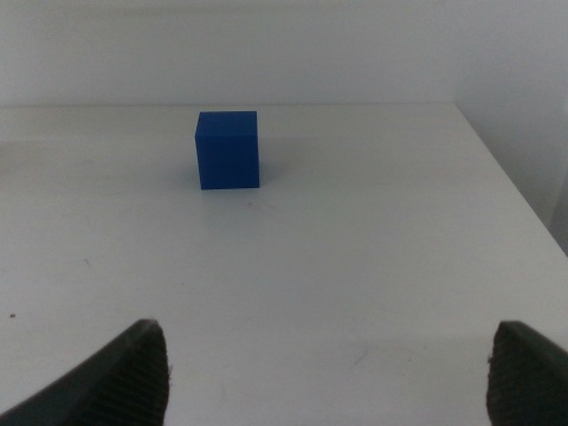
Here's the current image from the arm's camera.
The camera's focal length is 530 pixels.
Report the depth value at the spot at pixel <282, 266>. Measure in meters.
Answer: 0.380 m.
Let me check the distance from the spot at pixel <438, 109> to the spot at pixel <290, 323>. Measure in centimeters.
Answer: 40.2 cm.
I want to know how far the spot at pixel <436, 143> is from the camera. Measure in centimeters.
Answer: 55.3 cm.
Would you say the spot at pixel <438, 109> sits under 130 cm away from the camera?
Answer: Yes.
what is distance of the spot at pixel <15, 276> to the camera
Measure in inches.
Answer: 14.7 in.
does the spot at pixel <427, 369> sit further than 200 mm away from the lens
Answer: Yes.
